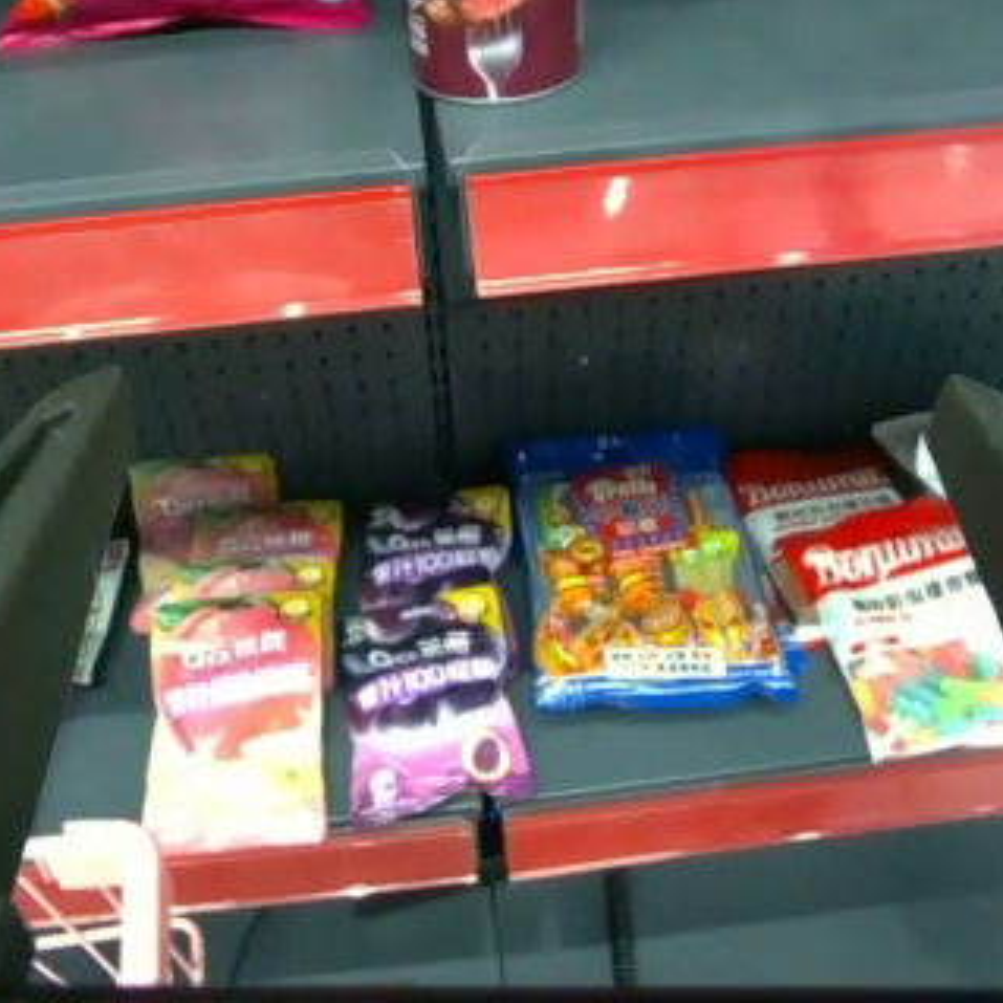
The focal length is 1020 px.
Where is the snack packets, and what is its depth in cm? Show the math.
Position in the image: (636, 580)
Edges: (532, 584), (748, 561)
Apparent span = sqrt((748 - 532)^2 + (584 - 561)^2) = 217 px
Real span: about 15.0 cm
Depth = focal length * real span / apparent span = 1020 * 15.0 / 217 = 70.5 cm
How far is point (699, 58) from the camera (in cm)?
38.7
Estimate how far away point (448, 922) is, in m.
0.944
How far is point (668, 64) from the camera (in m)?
0.383
